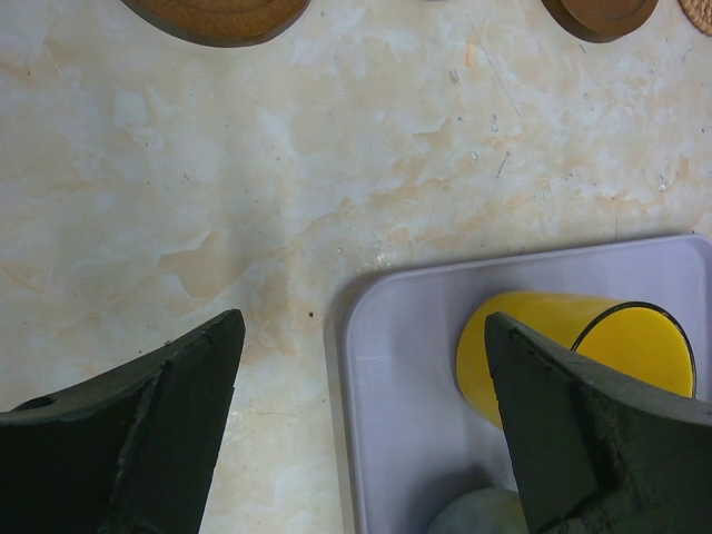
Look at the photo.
> what is distance of pixel (477, 317) to the camera
About 251 mm.
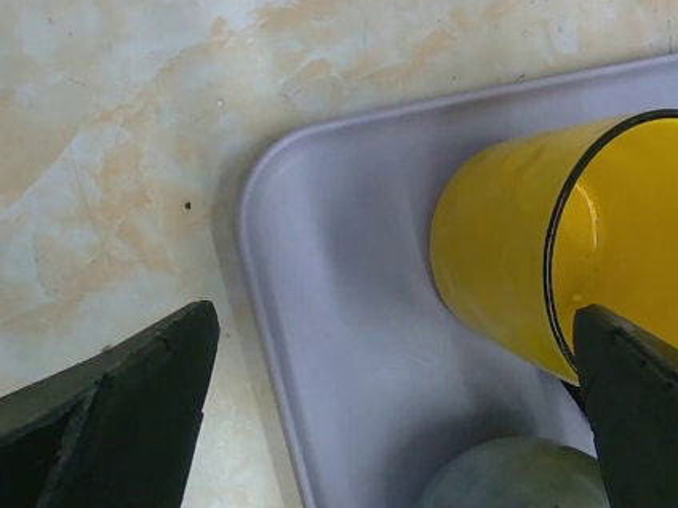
> what is distance of pixel (66, 184) to the camera
About 207 mm.
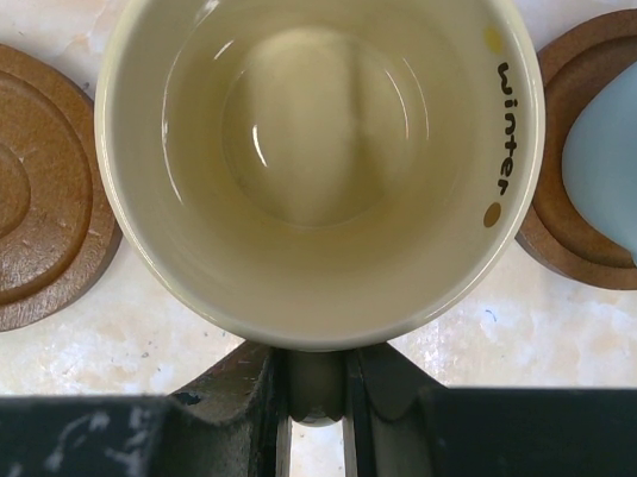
> what is distance of pixel (636, 48) to the camera
About 177 mm.
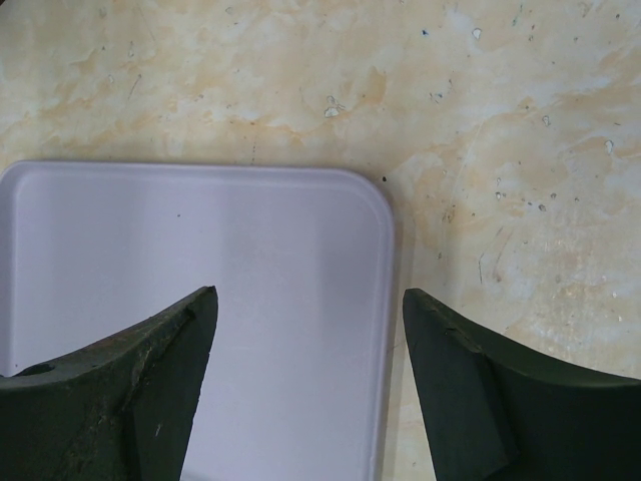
> what is distance of pixel (117, 285) to the camera
About 277 mm.
